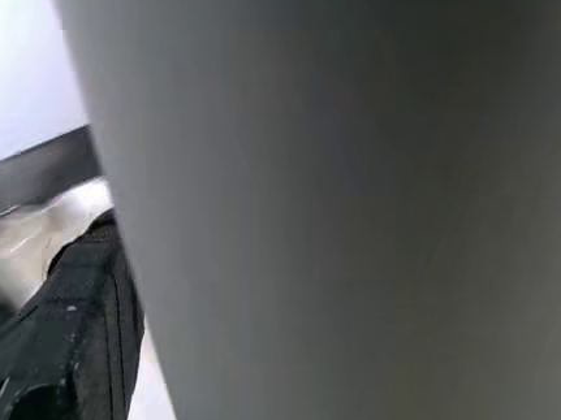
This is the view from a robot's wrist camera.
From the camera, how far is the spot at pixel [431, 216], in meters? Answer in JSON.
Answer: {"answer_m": 0.046}
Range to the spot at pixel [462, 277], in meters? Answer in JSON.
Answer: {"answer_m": 0.050}
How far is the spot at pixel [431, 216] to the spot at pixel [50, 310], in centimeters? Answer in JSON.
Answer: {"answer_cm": 4.8}
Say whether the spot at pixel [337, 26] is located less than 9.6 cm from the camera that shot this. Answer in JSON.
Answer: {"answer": true}
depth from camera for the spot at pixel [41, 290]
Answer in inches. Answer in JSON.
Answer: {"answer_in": 2.8}
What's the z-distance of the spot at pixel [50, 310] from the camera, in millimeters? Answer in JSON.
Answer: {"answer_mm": 66}
